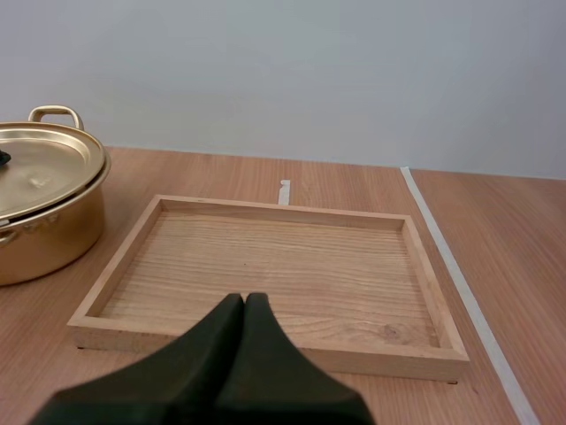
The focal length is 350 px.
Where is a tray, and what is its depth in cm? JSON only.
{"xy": [347, 278], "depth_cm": 29.2}
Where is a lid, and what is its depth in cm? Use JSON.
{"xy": [56, 158], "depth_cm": 30.3}
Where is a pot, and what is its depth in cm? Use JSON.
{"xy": [51, 203], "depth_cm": 24.8}
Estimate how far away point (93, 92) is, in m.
0.440
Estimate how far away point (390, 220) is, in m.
0.341
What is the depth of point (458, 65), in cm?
39.6
